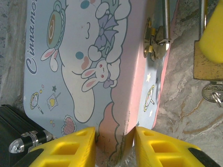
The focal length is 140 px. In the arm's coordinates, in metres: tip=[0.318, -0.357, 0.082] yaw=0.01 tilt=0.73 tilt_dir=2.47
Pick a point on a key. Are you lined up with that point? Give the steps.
Key: pixel (210, 92)
Going straight down, the gripper lands at: (115, 135)
Error right in the picture ≈ 0.053 m
Error up in the picture ≈ 0.026 m
Picture right, in the arm's axes = (cos(yaw), sin(yaw)) = (cos(0.01), sin(0.01)) = (1.000, 0.010)
Picture up, in the arm's axes = (-sin(yaw), cos(yaw)) = (-0.010, 1.000)
Move = error right × picture right + error up × picture up = 0.053 × (1.000, 0.010) + 0.026 × (-0.010, 1.000) = (0.053, 0.027) m
Target = tip + move = (0.318, -0.357) + (0.053, 0.027) = (0.371, -0.330) m
Length of the move = √(0.053² + 0.027²) = 0.059 m
Lined up (within 0.02 m)? 0.059 ≥ 0.02, so no
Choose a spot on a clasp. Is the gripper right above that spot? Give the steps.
Clasp: pixel (153, 48)
Going straight down, the gripper lands at: (115, 135)
Error right in the picture ≈ 0.022 m
Error up in the picture ≈ 0.059 m
Picture right, in the arm's axes = (cos(yaw), sin(yaw)) = (cos(0.01), sin(0.01)) = (1.000, 0.010)
Picture up, in the arm's axes = (-sin(yaw), cos(yaw)) = (-0.010, 1.000)
Move = error right × picture right + error up × picture up = 0.022 × (1.000, 0.010) + 0.059 × (-0.010, 1.000) = (0.021, 0.059) m
Target = tip + move = (0.318, -0.357) + (0.021, 0.059) = (0.339, -0.298) m
Length of the move = √(0.021² + 0.059²) = 0.063 m
Lined up (within 0.02 m)? 0.063 ≥ 0.02, so no
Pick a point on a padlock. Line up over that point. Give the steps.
Padlock: pixel (206, 71)
Going straight down, the gripper lands at: (115, 135)
Error right in the picture ≈ 0.051 m
Error up in the picture ≈ 0.042 m
Picture right, in the arm's axes = (cos(yaw), sin(yaw)) = (cos(0.01), sin(0.01)) = (1.000, 0.010)
Picture up, in the arm's axes = (-sin(yaw), cos(yaw)) = (-0.010, 1.000)
Move = error right × picture right + error up × picture up = 0.051 × (1.000, 0.010) + 0.042 × (-0.010, 1.000) = (0.051, 0.043) m
Target = tip + move = (0.318, -0.357) + (0.051, 0.043) = (0.369, -0.314) m
Length of the move = √(0.051² + 0.043²) = 0.067 m
Lined up before moving (within 0.02 m)? 0.067 ≥ 0.02, so no
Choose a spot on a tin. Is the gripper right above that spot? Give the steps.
Tin: pixel (76, 69)
Going straight down, the gripper lands at: (115, 135)
Error right in the picture ≈ -0.027 m
Error up in the picture ≈ 0.045 m
Picture right, in the arm's axes = (cos(yaw), sin(yaw)) = (cos(0.01), sin(0.01)) = (1.000, 0.010)
Picture up, in the arm's axes = (-sin(yaw), cos(yaw)) = (-0.010, 1.000)
Move = error right × picture right + error up × picture up = -0.027 × (1.000, 0.010) + 0.045 × (-0.010, 1.000) = (-0.027, 0.045) m
Target = tip + move = (0.318, -0.357) + (-0.027, 0.045) = (0.291, -0.312) m
Length of the move = √((-0.027)² + 0.045²) = 0.052 m
Lined up (within 0.02 m)? 0.052 ≥ 0.02, so no
